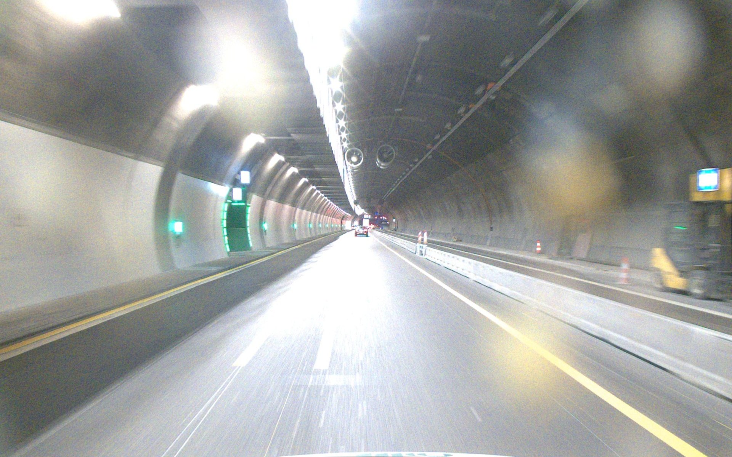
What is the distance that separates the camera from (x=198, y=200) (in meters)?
23.1

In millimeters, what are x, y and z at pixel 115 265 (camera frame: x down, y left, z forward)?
(940, 6204, 14893)

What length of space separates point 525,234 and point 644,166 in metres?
17.2

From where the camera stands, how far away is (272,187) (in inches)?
1561

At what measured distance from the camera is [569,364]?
273 inches

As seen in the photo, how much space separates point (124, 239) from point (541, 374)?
1244 cm

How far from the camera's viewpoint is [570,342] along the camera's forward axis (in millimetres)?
8177

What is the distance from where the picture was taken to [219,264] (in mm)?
21769

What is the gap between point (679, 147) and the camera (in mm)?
19677

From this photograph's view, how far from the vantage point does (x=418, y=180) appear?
245 feet

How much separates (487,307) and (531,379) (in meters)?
5.52

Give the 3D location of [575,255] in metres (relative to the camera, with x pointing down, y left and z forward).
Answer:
(1.36, -9.52, 28.87)

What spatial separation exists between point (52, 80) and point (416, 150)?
44082 mm

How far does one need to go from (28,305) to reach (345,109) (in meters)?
25.1

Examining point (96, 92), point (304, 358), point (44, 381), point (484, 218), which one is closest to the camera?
point (44, 381)

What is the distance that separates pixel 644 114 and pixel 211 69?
1393 centimetres

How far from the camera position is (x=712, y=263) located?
46.2 ft

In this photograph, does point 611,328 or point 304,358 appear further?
point 611,328

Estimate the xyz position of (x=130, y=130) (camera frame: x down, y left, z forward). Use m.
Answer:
(-2.16, 5.78, 14.70)

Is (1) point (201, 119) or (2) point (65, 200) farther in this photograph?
(1) point (201, 119)

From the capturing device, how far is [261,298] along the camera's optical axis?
12.5 meters

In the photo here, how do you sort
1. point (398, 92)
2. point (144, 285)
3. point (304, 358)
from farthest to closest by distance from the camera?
point (398, 92) → point (144, 285) → point (304, 358)

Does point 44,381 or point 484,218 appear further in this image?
point 484,218
